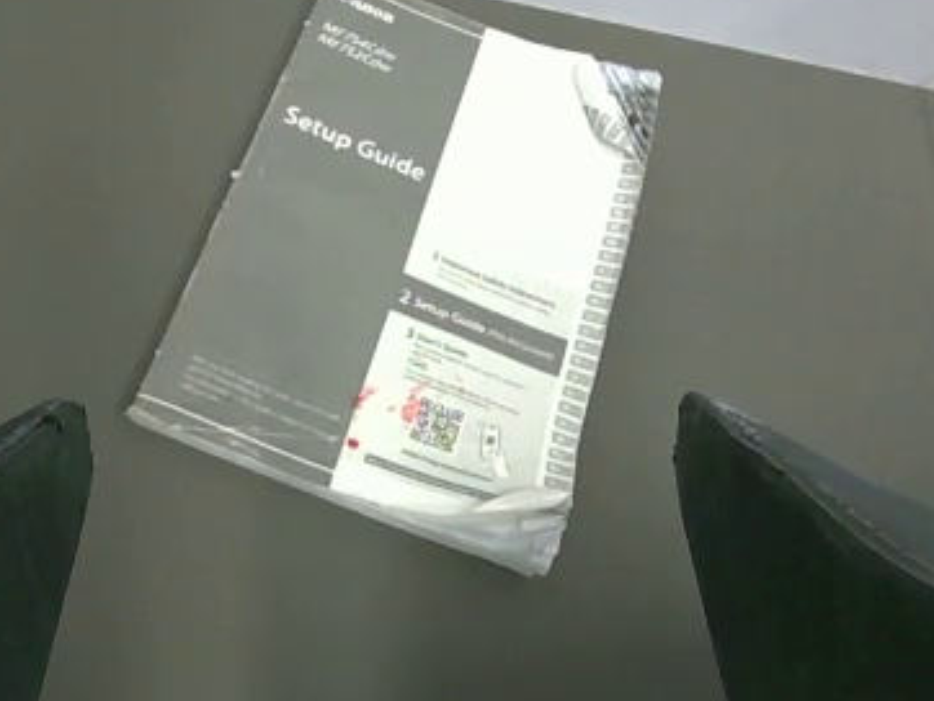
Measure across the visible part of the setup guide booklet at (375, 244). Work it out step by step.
True size ~ 18.1 cm
Opposite edges: (231, 192), (605, 328)
Apparent size = sqrt((605 - 231)**2 + (328 - 192)**2) = 398 px
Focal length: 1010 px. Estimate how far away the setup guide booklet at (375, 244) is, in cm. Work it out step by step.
Depth = focal length * true size / apparent size = 1010 * 18.1 / 398 = 45.9 cm
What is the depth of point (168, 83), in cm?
46.8
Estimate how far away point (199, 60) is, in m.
0.48
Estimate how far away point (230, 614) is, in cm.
38.4
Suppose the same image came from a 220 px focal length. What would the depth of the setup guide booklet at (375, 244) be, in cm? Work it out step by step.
Depth = focal length * true size / apparent size = 220 * 18.1 / 398 = 10.0 cm
